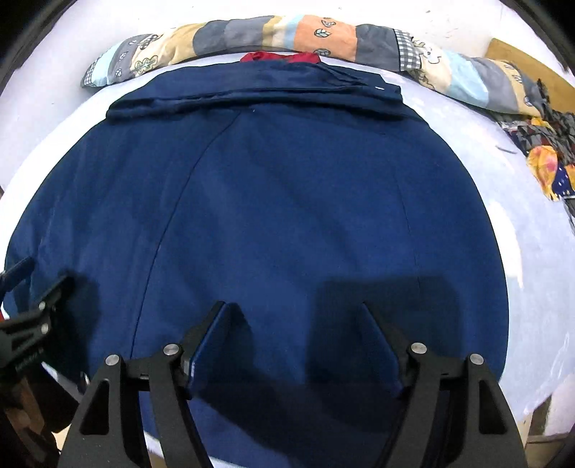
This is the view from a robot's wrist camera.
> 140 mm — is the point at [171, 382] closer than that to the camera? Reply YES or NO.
YES
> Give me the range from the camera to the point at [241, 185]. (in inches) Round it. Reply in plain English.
The depth of the point at [241, 185] is 6 in.
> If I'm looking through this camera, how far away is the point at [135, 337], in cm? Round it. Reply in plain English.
From the viewpoint of this photo, the point at [135, 337] is 10 cm away.
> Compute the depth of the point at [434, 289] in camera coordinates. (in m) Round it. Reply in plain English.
The camera sees the point at [434, 289] at a depth of 0.12 m.
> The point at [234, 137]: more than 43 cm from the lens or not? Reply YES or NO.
NO
